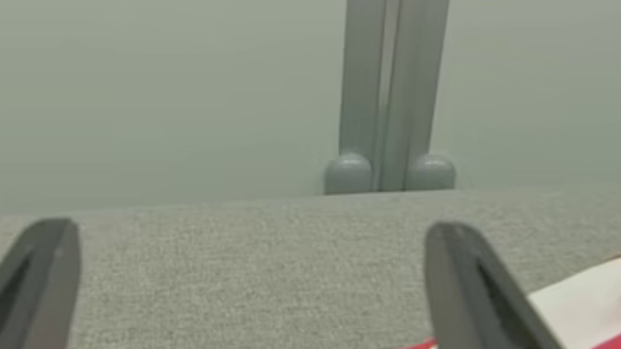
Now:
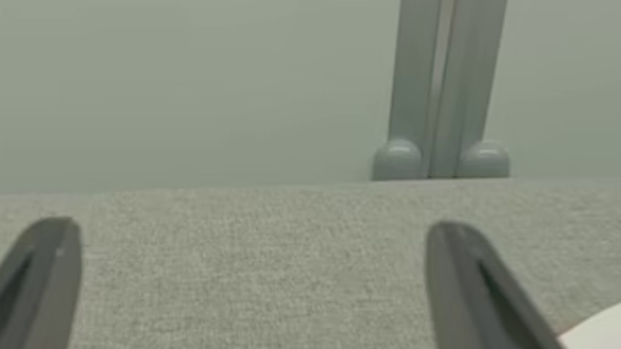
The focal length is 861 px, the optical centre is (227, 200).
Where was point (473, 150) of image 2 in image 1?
[420, 162]
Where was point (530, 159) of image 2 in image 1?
[474, 170]
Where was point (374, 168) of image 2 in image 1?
[325, 181]
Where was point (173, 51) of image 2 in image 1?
[129, 73]
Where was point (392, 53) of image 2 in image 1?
[339, 71]
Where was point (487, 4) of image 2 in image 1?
[427, 23]
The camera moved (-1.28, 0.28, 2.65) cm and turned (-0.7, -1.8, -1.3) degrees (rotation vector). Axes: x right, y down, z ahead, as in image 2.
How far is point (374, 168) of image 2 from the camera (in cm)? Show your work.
Same point in image 1: (325, 181)
Lens distortion: small
With the camera's turn undone = (325, 181) rotated by (0.7, 1.8, 1.3) degrees = (353, 173)
Disparity in x = 353 - 374 = -21 px
Pixels from centre = 353 - 227 = 126 px
Depth = (focal length · move right - pixels from centre · move ahead) / disparity = (861 · (-1.28) - 126 · 2.65) / (-21) = (-1102.08 - 333.9) / (-21) = -1435.98 / (-21) = 68.4 cm
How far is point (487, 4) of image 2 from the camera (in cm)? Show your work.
Same point in image 1: (427, 23)
Lens distortion: small
With the camera's turn undone = (427, 23) rotated by (0.7, 1.8, 1.3) degrees = (460, 16)
Disparity in x = 460 - 487 = -27 px
Pixels from centre = 460 - 227 = 233 px
Depth = (focal length · move right - pixels from centre · move ahead) / disparity = (861 · (-1.28) - 233 · 2.65) / (-27) = (-1102.08 - 617.45) / (-27) = -1719.53 / (-27) = 63.7 cm
